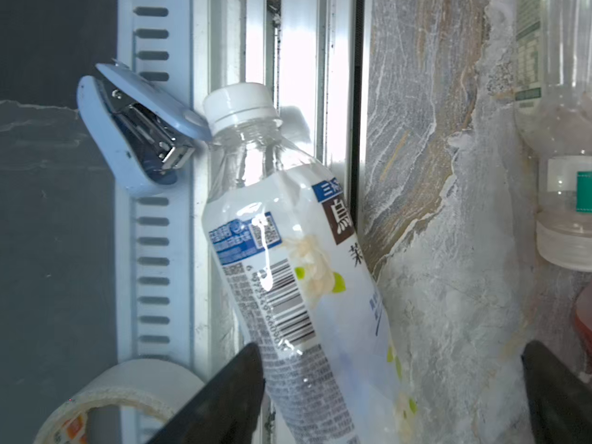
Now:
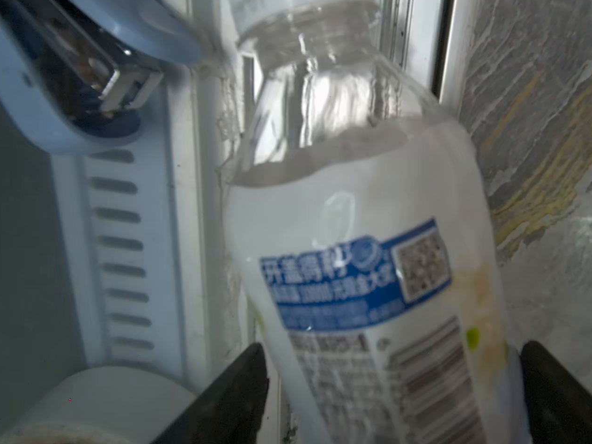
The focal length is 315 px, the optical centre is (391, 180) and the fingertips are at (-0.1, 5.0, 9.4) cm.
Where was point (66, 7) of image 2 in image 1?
[150, 118]
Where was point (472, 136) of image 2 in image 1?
[374, 170]
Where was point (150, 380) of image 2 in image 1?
[166, 365]
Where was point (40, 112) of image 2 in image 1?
[133, 171]
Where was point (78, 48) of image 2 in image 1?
[154, 138]
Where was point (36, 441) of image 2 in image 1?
[85, 407]
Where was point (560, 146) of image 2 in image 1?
[425, 171]
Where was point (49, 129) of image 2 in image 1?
[136, 180]
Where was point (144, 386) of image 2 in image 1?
[162, 367]
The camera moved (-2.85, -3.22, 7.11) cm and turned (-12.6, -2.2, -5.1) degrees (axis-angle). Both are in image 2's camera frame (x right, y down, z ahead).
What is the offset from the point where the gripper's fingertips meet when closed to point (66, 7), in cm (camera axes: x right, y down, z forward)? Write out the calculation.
Match in image 1: (150, 118)
Lens distortion: small
With the camera's turn undone = (150, 118) rotated by (12.6, 2.2, 5.1) degrees = (161, 22)
Disparity in x = 161 − 66 = 95 px
Pixels from centre = 161 − 391 = -230 px
Depth = (focal length × move right − pixels from centre × move ahead) / disparity = (315 × (-2.85) − (-230) × 7.11) / 95 = (-897.75 − (-1635.3)) / 95 = 737.55 / 95 = 7.8 cm
Right of the camera ≈ -8.1 cm
Down from the camera ≈ -4.0 cm
Offset = (right, down, depth) − fingertips = (-8.1, -4.0, 7.8) − (-0.1, 5.0, 9.4) = (-8.0, -9.0, -1.6) cm
Between the fingers? no
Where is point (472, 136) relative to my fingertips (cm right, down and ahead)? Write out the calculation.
Match in image 1: (374, 170)
Lens distortion: small
With the camera's turn undone = (374, 170) rotated by (12.6, 2.2, 5.1) degrees = (390, 98)
Disparity in x = 390 − 472 = -82 px
Pixels from centre = 390 − 391 = -1 px
Depth = (focal length × move right − pixels from centre × move ahead) / disparity = (315 × (-2.85) − (-1) × 7.11) / (-82) = (-897.75 − (-7.11)) / (-82) = -890.64 / (-82) = 10.9 cm
Right of the camera = (x − centre x) × depth / focal length = (472 − 391) × 10.9 / 315 = 2.8 cm
Down from the camera = (y − centre y) × depth / focal length = (136 − 180) × 10.9 / 315 = -1.5 cm
Offset = (right, down, depth) − fingertips = (2.8, -1.5, 10.9) − (-0.1, 5.0, 9.4) = (2.9, -6.5, 1.5) cm
Between the fingers? no
